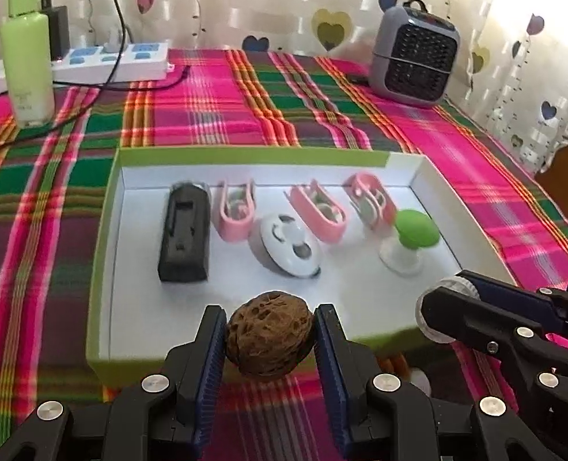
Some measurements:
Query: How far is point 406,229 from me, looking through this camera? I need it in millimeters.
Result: about 213 millimeters
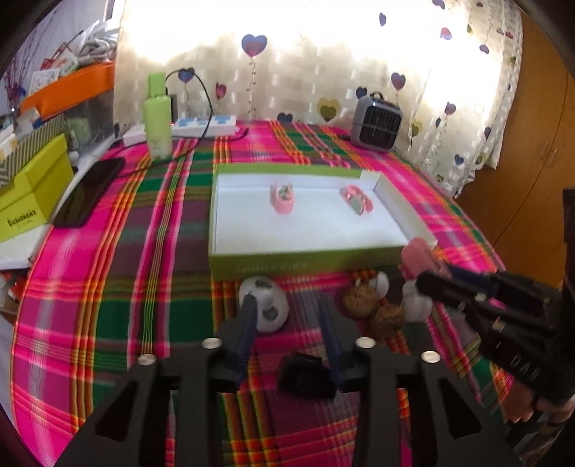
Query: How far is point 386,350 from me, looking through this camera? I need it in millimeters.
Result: about 70 millimeters
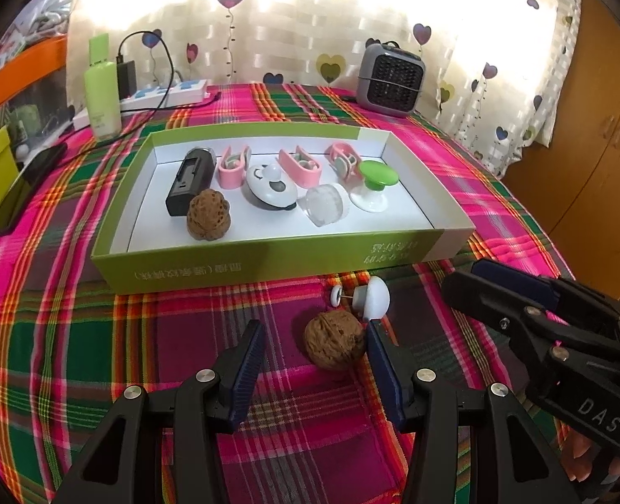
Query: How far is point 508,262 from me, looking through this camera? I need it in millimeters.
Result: about 195 millimeters
